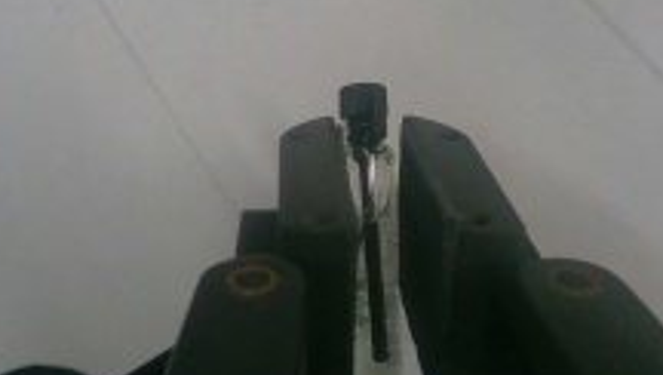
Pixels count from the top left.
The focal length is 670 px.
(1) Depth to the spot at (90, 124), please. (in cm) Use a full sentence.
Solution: From the lens, the spot at (90, 124) is about 14.9 cm away.
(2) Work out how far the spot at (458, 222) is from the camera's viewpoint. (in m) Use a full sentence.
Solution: The spot at (458, 222) appears at a camera distance of 0.077 m.
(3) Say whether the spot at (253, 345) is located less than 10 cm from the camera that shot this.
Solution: Yes
